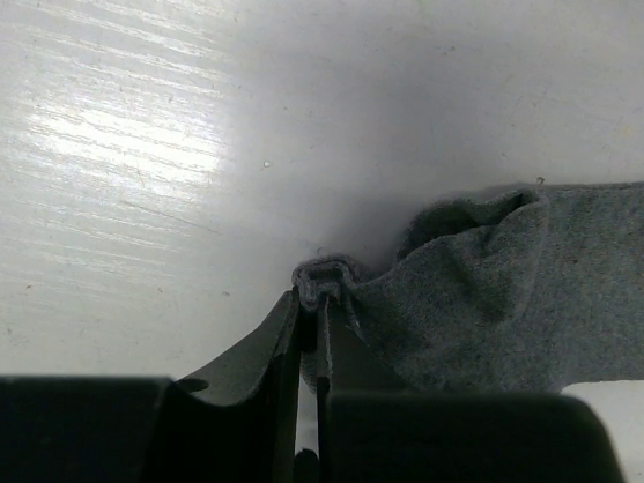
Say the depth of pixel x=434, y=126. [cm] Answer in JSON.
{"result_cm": 13.6}

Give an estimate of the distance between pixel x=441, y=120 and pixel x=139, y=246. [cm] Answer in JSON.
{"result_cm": 10.3}

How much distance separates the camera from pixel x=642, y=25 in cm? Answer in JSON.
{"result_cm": 12.7}

